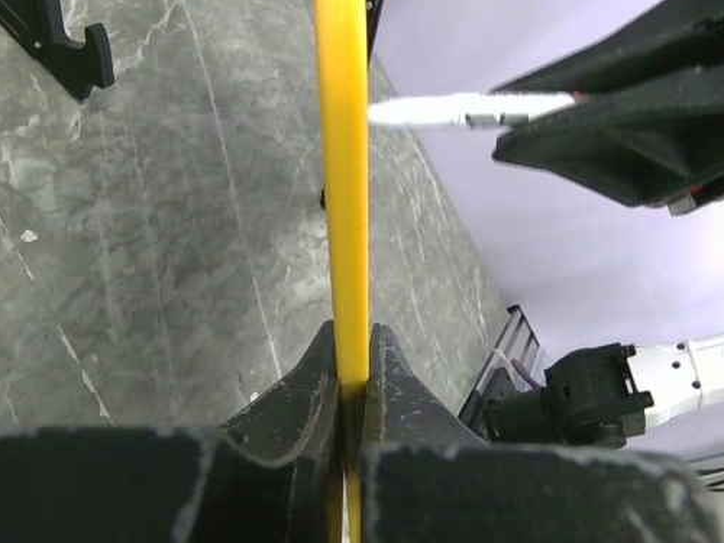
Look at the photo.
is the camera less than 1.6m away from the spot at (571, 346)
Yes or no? yes
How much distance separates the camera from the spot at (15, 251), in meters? about 0.249m
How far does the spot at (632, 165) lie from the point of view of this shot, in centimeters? about 20.5cm
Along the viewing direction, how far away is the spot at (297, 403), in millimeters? about 90mm
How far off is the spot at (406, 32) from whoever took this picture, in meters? about 0.783m
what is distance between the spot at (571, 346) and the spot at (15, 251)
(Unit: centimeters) about 72.4cm
